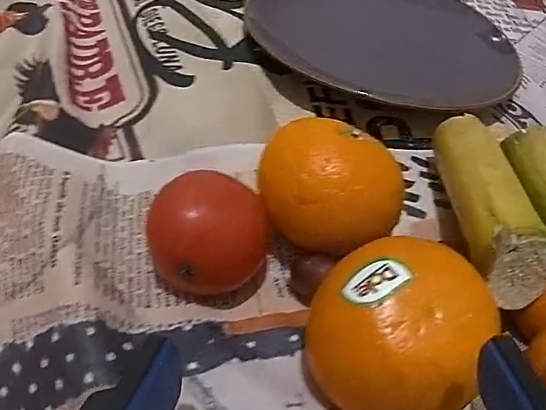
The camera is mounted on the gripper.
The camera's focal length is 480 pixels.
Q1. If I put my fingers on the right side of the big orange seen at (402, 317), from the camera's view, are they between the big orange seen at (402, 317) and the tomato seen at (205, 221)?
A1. no

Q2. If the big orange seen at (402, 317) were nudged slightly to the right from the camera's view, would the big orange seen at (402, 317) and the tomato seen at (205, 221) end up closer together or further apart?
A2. further apart

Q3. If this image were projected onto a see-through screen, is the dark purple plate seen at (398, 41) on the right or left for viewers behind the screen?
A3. left

